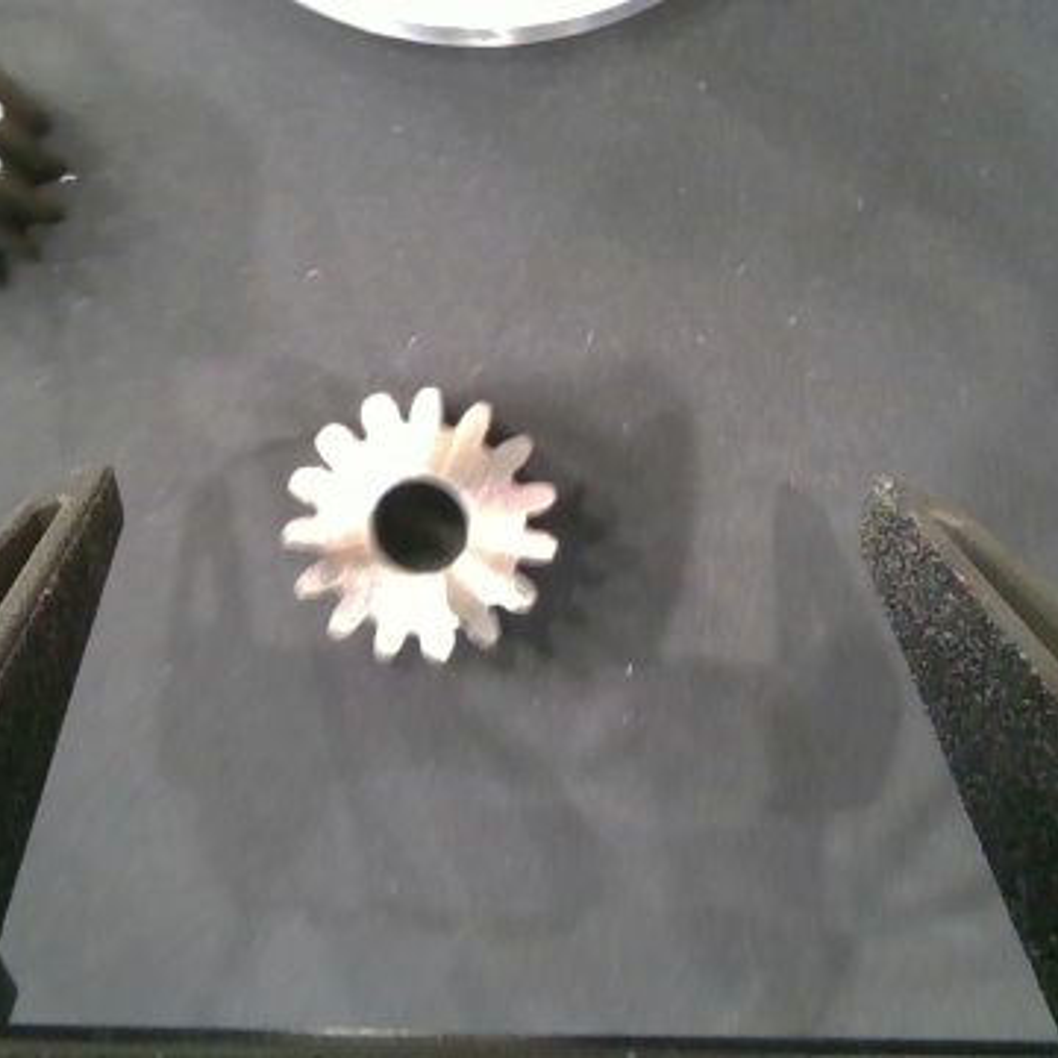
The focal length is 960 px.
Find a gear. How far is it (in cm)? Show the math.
Pixel: (421, 539)
Opposite edges: (415, 632), (428, 388)
Span in pixels = √((428 - 415)² + (632 - 388)²) = 244 px
Actual span ≈ 3.7 cm
Distance = focal length × actual span / span in pixels = 960 × 3.7 / 244 = 14.6 cm
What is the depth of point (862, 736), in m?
0.17
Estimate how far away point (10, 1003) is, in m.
0.06
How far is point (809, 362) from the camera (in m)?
0.17
